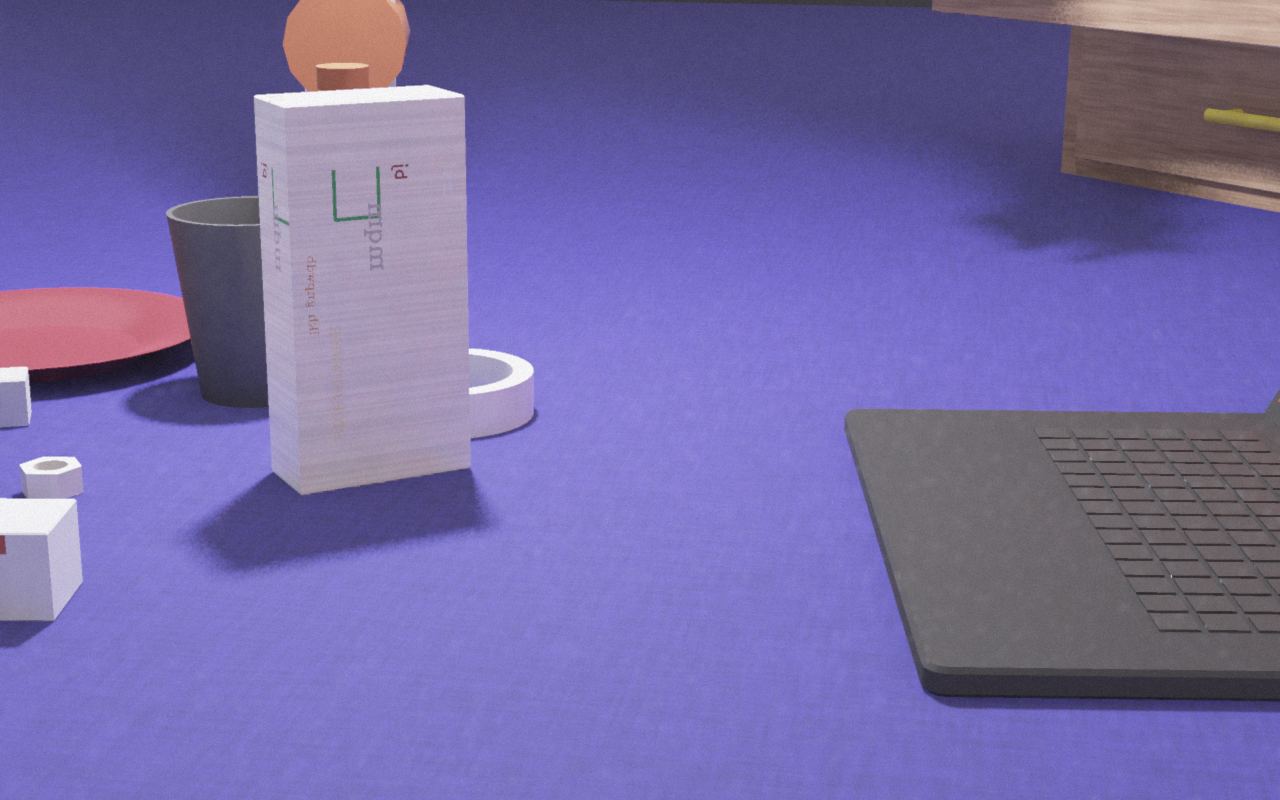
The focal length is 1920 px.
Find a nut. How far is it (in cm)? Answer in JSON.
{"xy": [51, 478], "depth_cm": 90.0}
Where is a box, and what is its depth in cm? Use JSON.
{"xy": [364, 284], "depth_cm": 90.3}
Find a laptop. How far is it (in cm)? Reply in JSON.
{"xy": [1080, 549], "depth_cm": 81.9}
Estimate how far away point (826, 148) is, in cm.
197.0
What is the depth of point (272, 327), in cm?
91.8
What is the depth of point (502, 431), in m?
1.01
